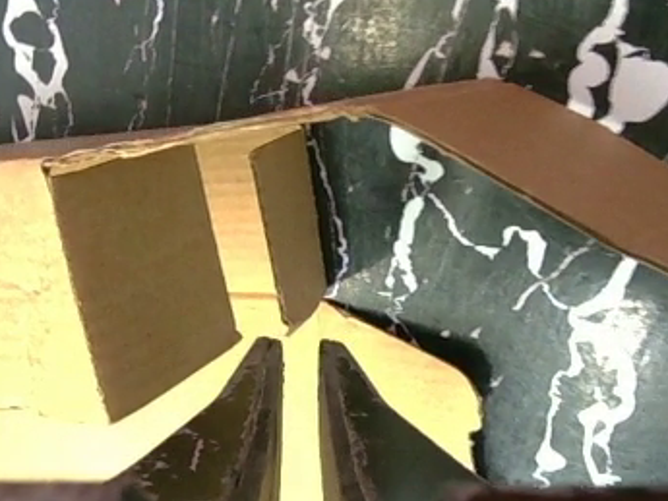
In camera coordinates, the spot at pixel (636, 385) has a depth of 19 cm.
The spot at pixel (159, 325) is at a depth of 15 cm.
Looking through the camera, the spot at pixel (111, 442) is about 27 cm away.
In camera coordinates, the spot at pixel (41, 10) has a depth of 23 cm.
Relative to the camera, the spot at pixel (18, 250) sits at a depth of 13 cm.
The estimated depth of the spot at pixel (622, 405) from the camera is 19 cm.
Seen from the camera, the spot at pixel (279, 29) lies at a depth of 20 cm.
